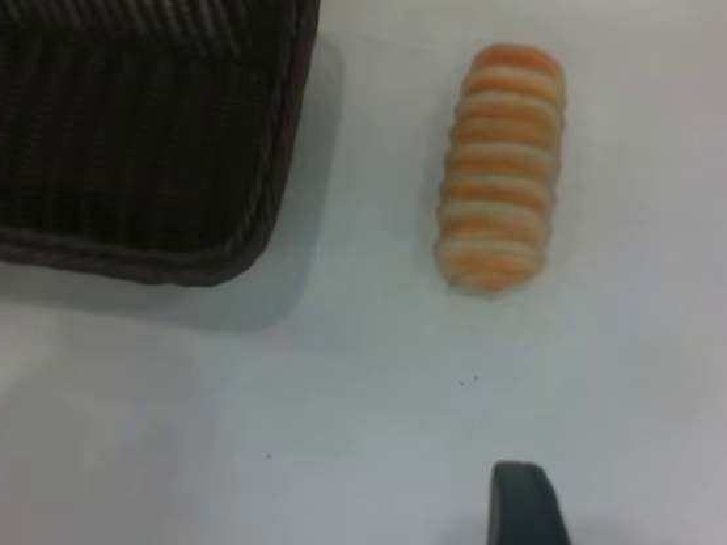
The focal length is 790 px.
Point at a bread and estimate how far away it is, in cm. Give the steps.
Position in the image: (499, 170)
Opposite edges: (486, 293), (517, 44)
Size in the image = sqrt((517 - 486)**2 + (293 - 44)**2) = 251 px
Physical size ~ 14.4 cm
Depth = focal length * physical size / size in the image = 790 * 14.4 / 251 = 45.3 cm
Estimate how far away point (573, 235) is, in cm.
45.9
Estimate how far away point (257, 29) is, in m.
0.470
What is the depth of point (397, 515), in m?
0.422
